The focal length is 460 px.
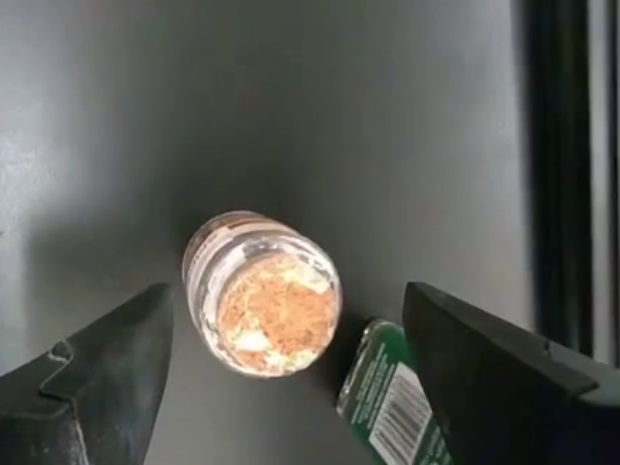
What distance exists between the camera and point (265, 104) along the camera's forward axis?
170 millimetres

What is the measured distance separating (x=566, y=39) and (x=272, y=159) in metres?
0.13

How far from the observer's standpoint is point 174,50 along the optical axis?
15.6 cm

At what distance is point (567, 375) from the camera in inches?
2.73

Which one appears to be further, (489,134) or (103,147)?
(489,134)

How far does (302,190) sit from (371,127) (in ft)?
0.12

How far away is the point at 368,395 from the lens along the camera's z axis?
0.563 ft

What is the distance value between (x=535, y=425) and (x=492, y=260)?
6.00 inches

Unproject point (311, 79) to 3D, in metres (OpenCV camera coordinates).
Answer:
(0.000, -0.057, 0.175)

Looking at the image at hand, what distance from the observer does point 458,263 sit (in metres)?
0.21

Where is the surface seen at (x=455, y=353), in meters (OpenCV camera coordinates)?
(0.026, 0.022, 0.090)

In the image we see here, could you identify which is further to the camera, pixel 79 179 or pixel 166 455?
pixel 166 455

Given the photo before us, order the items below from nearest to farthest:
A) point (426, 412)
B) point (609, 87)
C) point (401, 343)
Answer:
point (426, 412) < point (401, 343) < point (609, 87)

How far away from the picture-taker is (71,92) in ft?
0.48

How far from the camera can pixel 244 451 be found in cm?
18.9

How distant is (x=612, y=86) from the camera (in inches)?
7.77

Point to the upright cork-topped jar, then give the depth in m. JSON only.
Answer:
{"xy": [261, 294], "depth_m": 0.115}

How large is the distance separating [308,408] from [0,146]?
0.15 meters
